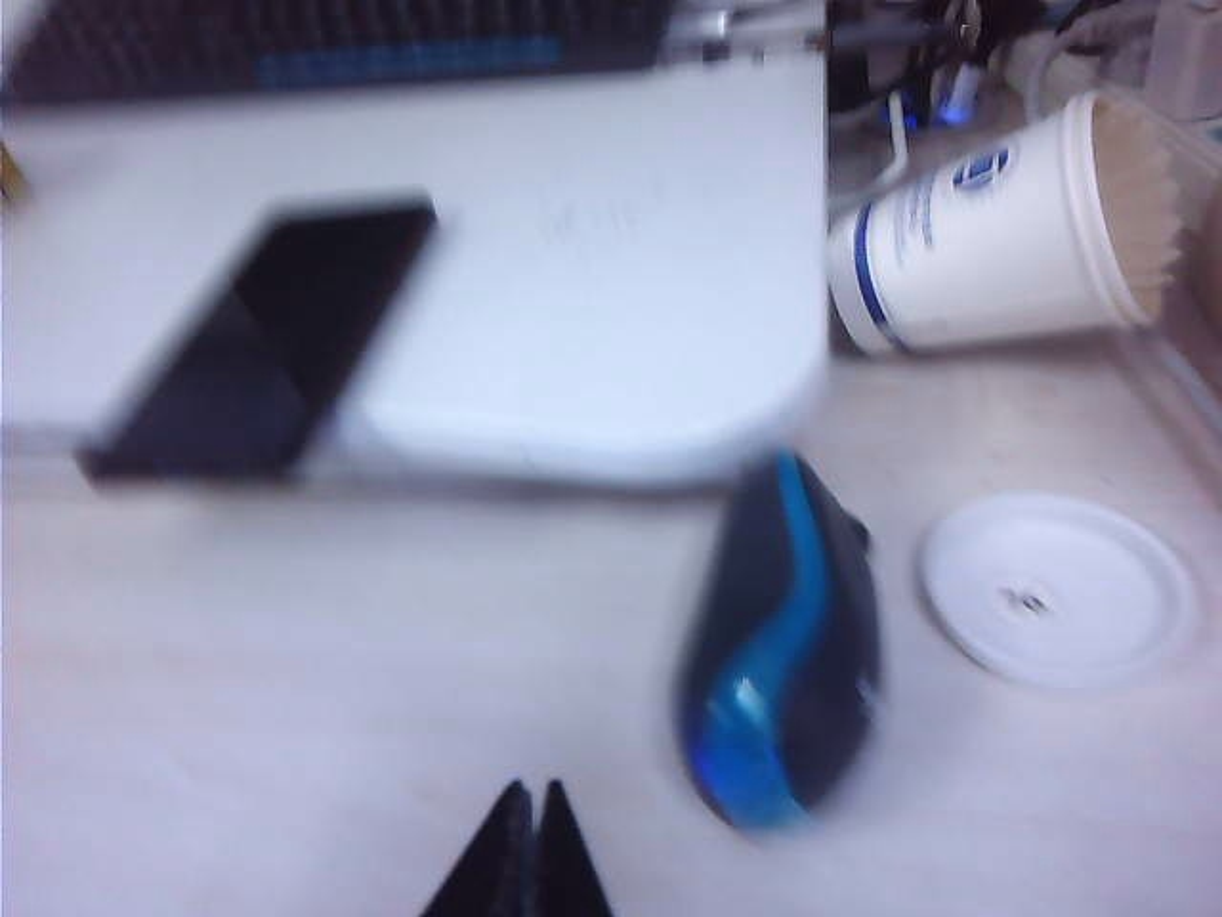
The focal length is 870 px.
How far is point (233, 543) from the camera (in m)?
0.326
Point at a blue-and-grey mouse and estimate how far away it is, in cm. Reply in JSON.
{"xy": [778, 682], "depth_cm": 19.0}
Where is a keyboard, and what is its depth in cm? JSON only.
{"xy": [90, 48], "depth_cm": 54.0}
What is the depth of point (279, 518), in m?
0.332
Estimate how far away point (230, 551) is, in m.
0.324
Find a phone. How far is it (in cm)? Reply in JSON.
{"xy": [235, 409], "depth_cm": 27.3}
